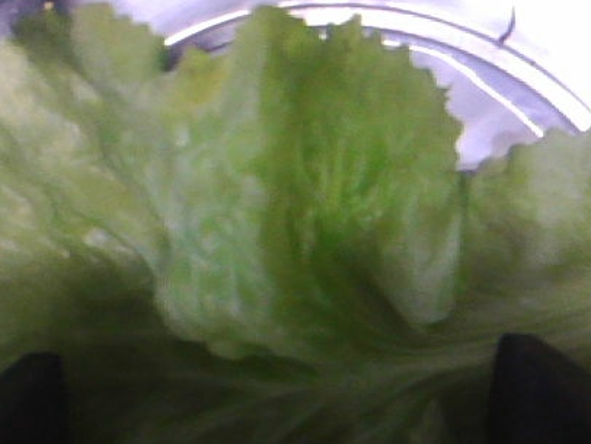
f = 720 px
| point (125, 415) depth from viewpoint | 11.0 cm |
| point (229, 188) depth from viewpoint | 9.9 cm |
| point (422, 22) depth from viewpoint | 13.2 cm |
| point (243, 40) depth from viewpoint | 9.7 cm |
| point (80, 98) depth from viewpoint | 10.5 cm |
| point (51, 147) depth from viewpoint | 10.6 cm |
